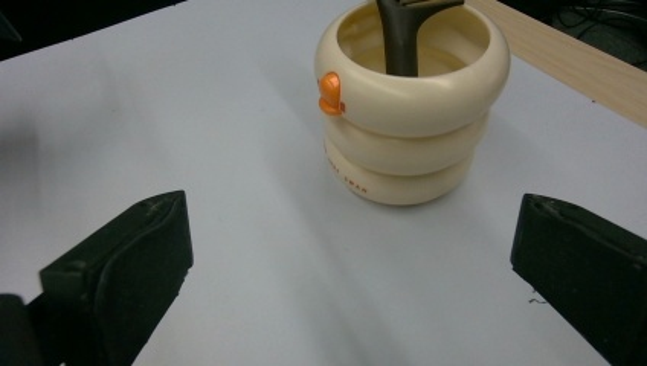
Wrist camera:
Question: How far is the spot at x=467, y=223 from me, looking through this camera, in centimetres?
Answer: Looks like 21.2 cm.

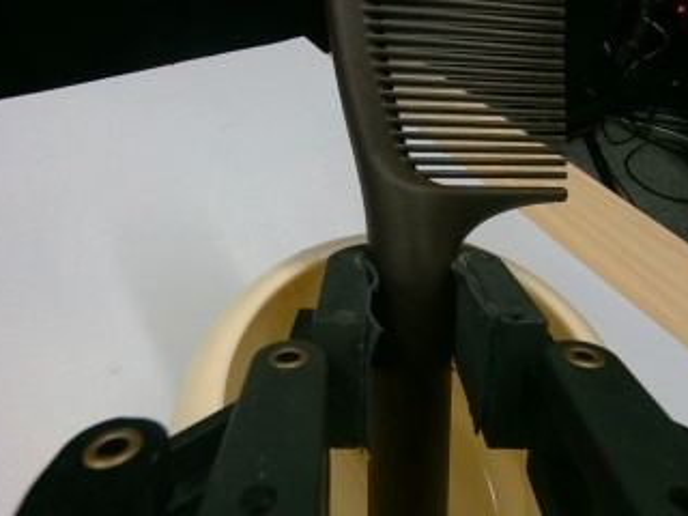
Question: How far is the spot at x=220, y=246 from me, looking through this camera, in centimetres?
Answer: Looks like 25.4 cm.

